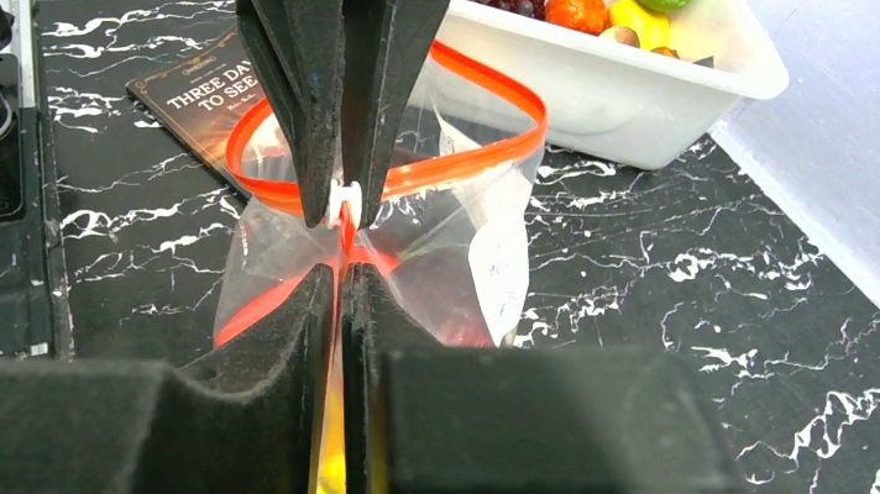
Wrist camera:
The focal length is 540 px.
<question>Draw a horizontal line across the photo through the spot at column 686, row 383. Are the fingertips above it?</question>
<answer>Yes.</answer>
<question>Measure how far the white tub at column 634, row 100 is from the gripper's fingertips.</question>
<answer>~44.8 cm.</answer>
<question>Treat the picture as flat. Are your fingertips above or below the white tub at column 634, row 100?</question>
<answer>Below.</answer>
